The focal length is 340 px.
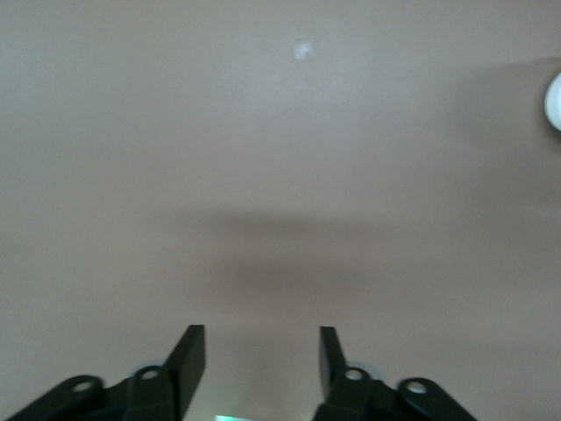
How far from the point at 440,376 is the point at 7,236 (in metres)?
0.778

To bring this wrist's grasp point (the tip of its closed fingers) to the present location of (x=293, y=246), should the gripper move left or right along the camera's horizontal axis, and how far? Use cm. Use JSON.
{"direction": "right", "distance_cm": 2.6}

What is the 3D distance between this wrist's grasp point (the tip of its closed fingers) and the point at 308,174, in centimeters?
37.8

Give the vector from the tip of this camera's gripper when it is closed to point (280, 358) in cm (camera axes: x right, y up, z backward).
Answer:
(0.6, -18.9, -42.6)

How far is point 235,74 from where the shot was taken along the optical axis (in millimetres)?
494

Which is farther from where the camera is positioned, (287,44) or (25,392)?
(25,392)

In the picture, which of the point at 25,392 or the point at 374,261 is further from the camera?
the point at 25,392

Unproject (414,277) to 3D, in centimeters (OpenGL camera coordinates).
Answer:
(21.0, -10.1, -54.3)

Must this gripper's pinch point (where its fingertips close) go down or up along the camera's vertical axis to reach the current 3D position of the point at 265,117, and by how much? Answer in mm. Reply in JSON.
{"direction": "up", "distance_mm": 206}

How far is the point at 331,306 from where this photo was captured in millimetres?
563

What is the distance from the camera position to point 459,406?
0.315ft

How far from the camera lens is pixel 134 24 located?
487 mm

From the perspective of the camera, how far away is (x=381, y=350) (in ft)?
1.883

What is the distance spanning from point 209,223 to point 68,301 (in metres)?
0.300

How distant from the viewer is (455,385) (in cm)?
57.9

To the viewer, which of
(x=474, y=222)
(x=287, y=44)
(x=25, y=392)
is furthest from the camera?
(x=25, y=392)

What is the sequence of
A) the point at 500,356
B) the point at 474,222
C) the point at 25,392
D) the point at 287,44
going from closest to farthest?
the point at 287,44 → the point at 474,222 → the point at 500,356 → the point at 25,392

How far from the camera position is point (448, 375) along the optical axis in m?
0.576

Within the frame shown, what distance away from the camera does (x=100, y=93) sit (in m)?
0.512

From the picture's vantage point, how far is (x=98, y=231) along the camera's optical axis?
56.1 cm

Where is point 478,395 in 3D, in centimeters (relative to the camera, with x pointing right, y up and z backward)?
(33.6, -31.1, -58.0)

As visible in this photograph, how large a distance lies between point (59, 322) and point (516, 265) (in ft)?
2.562

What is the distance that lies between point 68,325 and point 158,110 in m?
0.419

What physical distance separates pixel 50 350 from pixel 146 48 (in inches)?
21.95

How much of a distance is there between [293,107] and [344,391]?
44.8 centimetres

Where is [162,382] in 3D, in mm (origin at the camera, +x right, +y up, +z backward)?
(-39, -55, -110)

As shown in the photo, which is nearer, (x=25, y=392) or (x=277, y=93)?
(x=277, y=93)
